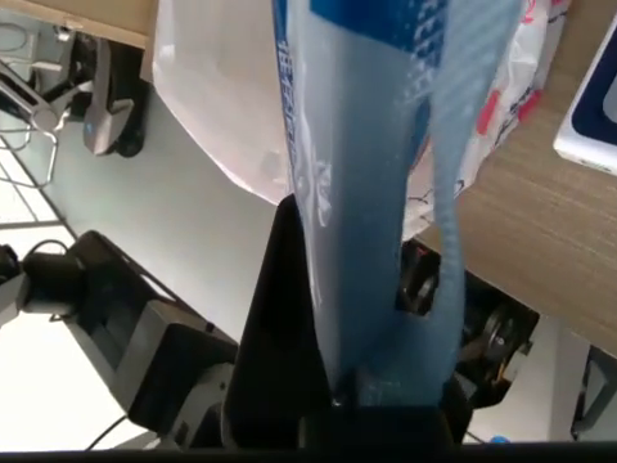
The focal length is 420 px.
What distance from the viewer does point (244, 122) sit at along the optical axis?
34.9cm

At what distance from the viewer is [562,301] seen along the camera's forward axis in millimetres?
309

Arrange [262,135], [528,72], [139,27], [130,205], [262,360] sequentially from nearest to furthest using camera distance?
[262,360]
[528,72]
[262,135]
[139,27]
[130,205]

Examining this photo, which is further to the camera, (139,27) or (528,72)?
(139,27)

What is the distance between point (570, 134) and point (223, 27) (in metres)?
0.288

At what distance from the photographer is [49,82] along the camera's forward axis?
7.417ft

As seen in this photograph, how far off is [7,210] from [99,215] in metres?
0.697

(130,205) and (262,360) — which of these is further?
(130,205)

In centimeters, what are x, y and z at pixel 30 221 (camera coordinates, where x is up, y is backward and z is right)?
(6.1, -253.2, -177.5)

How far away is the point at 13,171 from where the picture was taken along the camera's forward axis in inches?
108.87

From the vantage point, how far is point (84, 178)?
8.219ft

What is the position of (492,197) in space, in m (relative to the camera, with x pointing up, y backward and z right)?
(0.027, -0.336, 0.143)

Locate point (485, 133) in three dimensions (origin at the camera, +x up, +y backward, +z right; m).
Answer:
(0.065, -0.285, 0.116)

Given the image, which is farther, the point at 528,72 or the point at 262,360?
the point at 528,72

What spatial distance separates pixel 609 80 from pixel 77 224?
2854 millimetres

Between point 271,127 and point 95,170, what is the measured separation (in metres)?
2.412

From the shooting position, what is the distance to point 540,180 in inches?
12.40

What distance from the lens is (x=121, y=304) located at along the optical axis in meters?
0.494

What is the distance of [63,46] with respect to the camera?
2.240 meters

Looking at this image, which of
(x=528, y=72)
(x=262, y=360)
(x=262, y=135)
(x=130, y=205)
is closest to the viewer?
(x=262, y=360)

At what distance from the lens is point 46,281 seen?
1.693 ft

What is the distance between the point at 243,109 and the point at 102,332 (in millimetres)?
331

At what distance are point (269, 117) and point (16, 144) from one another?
333.7 centimetres
